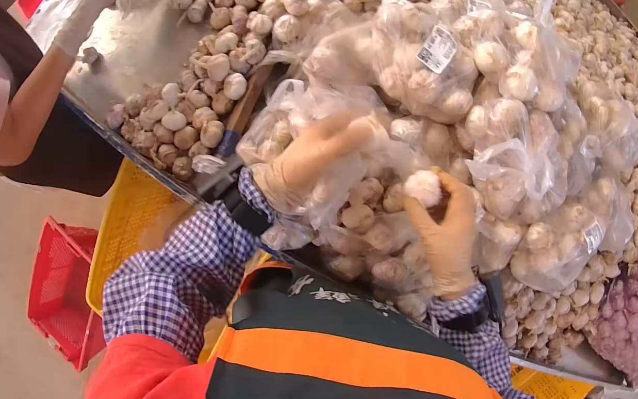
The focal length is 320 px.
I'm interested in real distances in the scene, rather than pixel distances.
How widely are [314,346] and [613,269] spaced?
66.0 centimetres

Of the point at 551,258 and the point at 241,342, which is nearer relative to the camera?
the point at 241,342

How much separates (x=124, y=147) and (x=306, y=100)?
34.9cm

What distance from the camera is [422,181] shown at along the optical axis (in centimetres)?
36.6

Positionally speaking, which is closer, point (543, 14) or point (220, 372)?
point (220, 372)

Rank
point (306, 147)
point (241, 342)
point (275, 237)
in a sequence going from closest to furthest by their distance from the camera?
point (241, 342)
point (306, 147)
point (275, 237)

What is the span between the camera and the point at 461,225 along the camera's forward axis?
348 mm

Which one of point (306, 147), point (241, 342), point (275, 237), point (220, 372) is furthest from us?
point (275, 237)

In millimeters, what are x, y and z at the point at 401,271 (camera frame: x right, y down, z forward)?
(122, 109, 457)

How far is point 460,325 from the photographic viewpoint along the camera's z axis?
34.2 centimetres

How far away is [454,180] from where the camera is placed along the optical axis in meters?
0.371

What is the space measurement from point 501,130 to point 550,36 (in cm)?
17.2

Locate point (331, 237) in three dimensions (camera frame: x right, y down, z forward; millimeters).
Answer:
(18, 54, 445)

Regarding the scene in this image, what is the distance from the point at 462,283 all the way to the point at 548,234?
15.3 cm

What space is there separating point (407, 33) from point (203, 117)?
0.374 m

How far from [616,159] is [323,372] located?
51.4cm

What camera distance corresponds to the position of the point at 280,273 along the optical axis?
1.699 ft

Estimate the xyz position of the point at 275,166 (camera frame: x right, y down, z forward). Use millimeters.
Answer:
(-48, -36, 347)

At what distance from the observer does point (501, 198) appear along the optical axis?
15.17 inches

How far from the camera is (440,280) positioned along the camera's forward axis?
352mm

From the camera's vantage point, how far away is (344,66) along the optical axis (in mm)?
438

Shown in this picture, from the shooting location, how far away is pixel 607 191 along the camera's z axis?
14.28 inches
